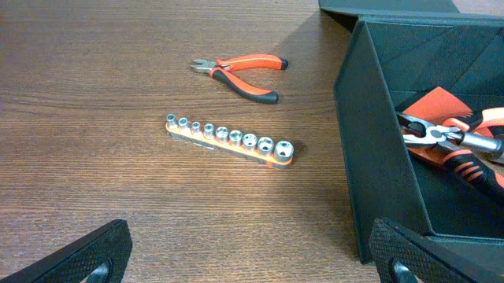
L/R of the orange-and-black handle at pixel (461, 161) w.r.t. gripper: Right
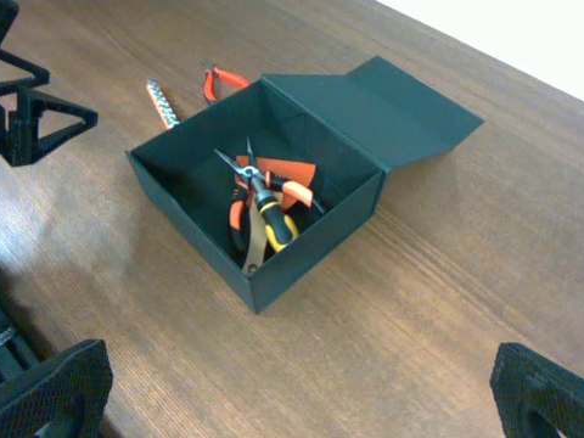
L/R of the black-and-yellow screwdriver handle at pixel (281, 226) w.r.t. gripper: Left
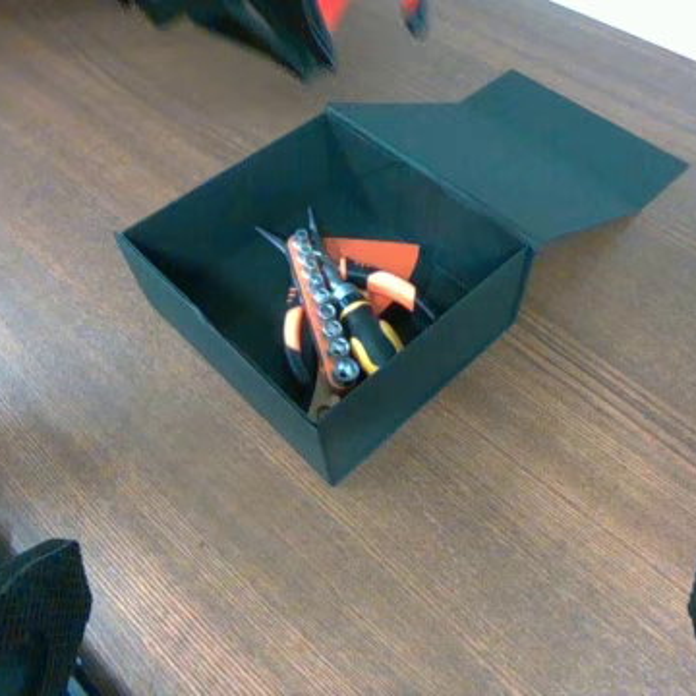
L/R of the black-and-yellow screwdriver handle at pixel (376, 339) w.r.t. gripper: Left
